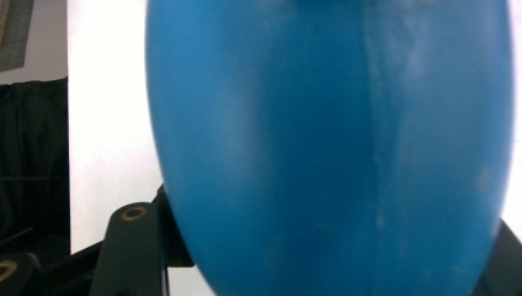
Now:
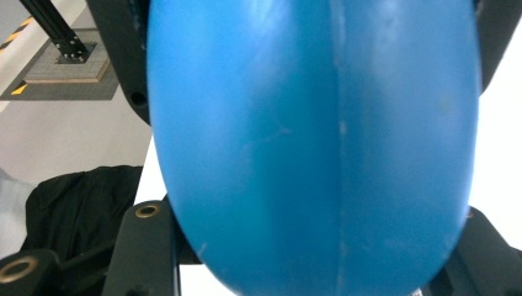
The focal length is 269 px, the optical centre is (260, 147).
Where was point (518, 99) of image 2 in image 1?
out of view
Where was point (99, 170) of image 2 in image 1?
[28, 82]
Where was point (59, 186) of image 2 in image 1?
out of view
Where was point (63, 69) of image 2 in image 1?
out of view
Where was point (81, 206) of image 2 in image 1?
[19, 113]
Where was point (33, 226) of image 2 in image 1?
out of view
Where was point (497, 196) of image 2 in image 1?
out of view
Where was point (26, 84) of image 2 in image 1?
out of view
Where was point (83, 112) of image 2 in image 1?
out of view
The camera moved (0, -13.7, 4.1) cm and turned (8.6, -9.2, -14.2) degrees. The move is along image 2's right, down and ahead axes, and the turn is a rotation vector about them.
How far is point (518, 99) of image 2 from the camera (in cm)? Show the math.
Match in image 1: out of view, so can't triangulate
Depth by eye ≈ 28.7 cm
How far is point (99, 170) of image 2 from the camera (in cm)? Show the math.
Match in image 1: (28, 82)
Lens distortion: small
With the camera's turn undone = (28, 82) rotated by (-8.6, 9.2, 14.2) degrees = (115, 86)
Shift in y = 86 - 170 = -84 px
Pixels from centre = 86 - 147 = -61 px
Depth = (focal length * move down - pixels from centre * move ahead) / shift = (269 * (-13.7) - (-61) * 4.1) / (-84) = (-3685.3 - (-250.1)) / (-84) = -3435.2 / (-84) = 40.9 cm
